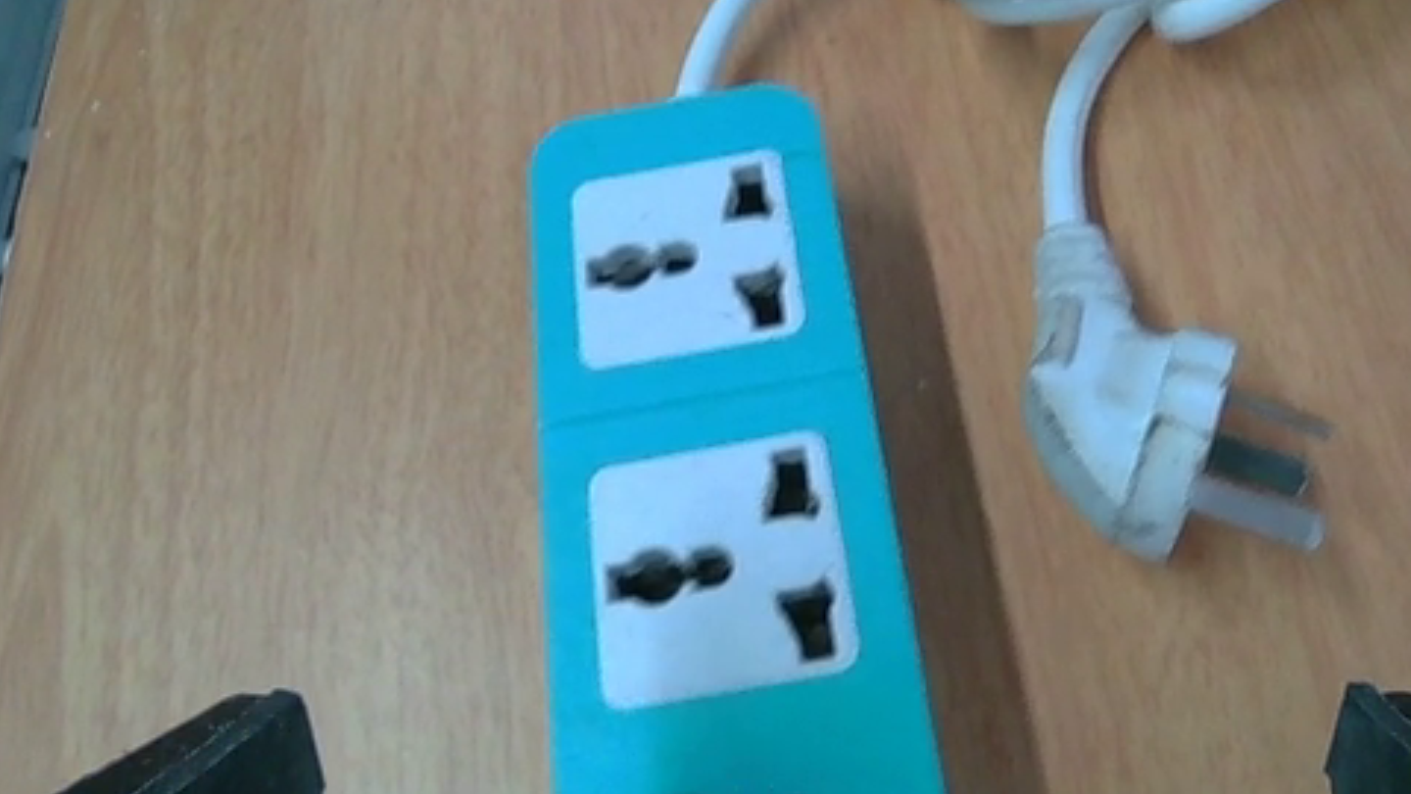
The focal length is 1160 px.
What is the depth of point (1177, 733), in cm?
17.0
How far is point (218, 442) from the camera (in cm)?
20.7
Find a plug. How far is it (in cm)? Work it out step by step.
Location: (1124, 401)
Edge pixels: (1039, 317), (1277, 540)
Apparent size = sqrt((1277 - 1039)^2 + (540 - 317)^2) = 326 px
Actual size ≈ 4.7 cm
Distance from the camera = focal length * actual size / apparent size = 1160 * 4.7 / 326 = 16.7 cm
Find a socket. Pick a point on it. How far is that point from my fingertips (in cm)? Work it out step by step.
Where the fingertips would meet: pixel (819, 757), depth ≈ 9.5 cm
Socket: pixel (718, 548), depth ≈ 15.8 cm
Ahead = object depth - fingertip depth = 15.8 - 9.5 = 6.3 cm
Right of the fingertips ≈ -1.3 cm
Down from the fingertips ≈ -0.6 cm
Distance = sqrt(ahead^2 + right^2 + down^2) = sqrt(6.3^2 + (-1.3)^2 + (-0.6)^2) = 6.5 cm
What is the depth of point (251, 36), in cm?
25.2
